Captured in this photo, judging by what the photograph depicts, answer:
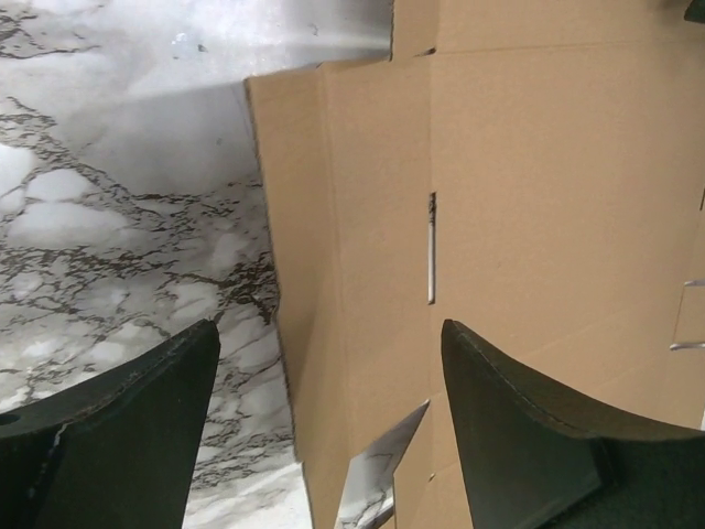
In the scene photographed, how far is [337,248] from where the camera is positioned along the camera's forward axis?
20.6cm

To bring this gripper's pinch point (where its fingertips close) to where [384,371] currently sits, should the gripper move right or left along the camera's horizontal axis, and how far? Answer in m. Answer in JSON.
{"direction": "right", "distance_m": 0.024}

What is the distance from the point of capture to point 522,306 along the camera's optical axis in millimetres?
283

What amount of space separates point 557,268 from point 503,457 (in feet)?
0.733

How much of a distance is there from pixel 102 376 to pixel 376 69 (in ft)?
0.502

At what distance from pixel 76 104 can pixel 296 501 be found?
21.0cm

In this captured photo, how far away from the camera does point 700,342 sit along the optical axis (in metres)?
0.397

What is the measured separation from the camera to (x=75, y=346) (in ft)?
0.566

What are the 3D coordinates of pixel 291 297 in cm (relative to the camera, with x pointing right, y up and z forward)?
(-2.5, -1.4, 19.9)

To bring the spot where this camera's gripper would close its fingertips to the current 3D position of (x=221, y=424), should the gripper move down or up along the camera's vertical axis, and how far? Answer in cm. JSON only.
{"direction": "down", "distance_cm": 5.1}

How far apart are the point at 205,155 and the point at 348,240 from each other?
68mm

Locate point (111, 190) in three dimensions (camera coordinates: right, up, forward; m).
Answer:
(-0.083, 0.026, 0.164)

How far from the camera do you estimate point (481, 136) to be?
0.230 meters

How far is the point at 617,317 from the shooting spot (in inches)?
13.31

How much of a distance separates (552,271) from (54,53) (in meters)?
0.264

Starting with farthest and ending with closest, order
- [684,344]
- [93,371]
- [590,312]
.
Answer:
[684,344] > [590,312] > [93,371]

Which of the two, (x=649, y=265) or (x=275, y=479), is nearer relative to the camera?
(x=275, y=479)

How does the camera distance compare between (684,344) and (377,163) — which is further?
(684,344)

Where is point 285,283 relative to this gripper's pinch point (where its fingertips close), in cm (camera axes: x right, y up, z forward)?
(-2.0, 1.3, 4.7)

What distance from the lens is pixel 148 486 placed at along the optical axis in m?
0.095

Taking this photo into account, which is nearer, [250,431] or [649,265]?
[250,431]

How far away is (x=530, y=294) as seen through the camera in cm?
28.3

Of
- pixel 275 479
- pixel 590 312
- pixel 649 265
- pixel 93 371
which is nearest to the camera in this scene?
pixel 93 371

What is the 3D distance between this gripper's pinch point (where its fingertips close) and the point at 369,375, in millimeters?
100

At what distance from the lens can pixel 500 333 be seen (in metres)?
0.281

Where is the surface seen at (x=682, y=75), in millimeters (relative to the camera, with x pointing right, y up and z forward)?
(204, 117, 293)

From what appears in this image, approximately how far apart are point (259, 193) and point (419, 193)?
0.075 metres
